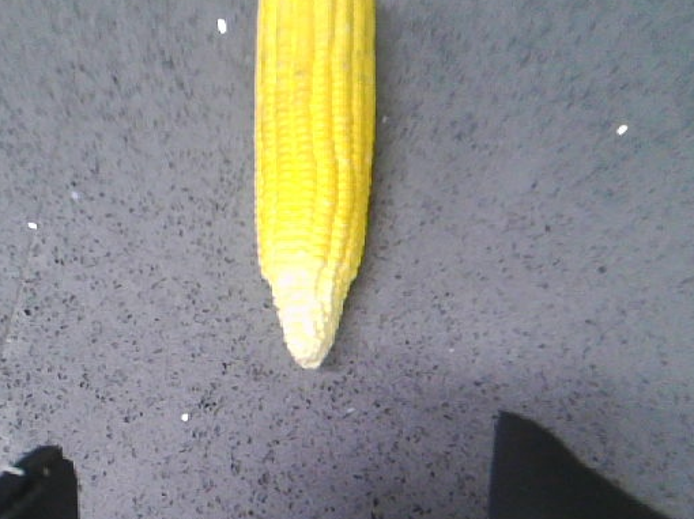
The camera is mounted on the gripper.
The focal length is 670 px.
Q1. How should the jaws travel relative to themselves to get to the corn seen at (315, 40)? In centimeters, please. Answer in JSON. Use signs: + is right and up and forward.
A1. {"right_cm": 1.1, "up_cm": 7.6, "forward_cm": 18.4}

